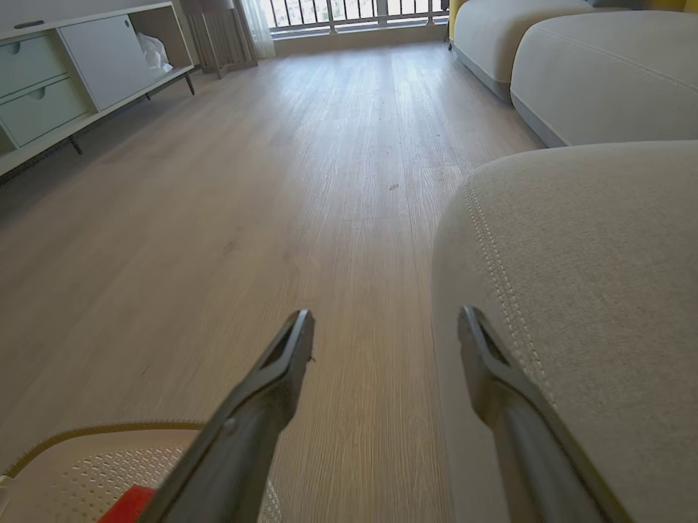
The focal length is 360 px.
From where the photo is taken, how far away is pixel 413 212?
971mm

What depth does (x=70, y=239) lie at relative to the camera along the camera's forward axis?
112.5cm

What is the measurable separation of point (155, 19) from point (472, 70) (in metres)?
1.804

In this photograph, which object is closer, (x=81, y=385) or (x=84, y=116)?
(x=81, y=385)

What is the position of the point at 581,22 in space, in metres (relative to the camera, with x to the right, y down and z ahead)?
(0.689, -0.712, 0.992)

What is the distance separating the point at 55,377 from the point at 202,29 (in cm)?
283.6

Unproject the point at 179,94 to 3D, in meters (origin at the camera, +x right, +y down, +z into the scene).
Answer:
(-1.109, -1.105, 2.464)

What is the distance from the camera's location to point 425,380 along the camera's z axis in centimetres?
57.9

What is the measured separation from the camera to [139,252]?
1010mm

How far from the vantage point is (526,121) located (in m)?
1.225

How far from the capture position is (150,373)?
0.678 m

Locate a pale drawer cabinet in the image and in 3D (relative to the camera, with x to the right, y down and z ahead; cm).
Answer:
[33,79], at (-111.5, -64.6, 133.1)

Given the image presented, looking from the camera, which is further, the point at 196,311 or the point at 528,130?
the point at 528,130

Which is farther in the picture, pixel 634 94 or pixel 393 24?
pixel 393 24

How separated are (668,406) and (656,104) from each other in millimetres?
699

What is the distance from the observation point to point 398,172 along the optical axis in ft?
3.814

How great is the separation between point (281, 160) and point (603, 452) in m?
1.351

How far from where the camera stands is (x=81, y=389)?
67.8 cm
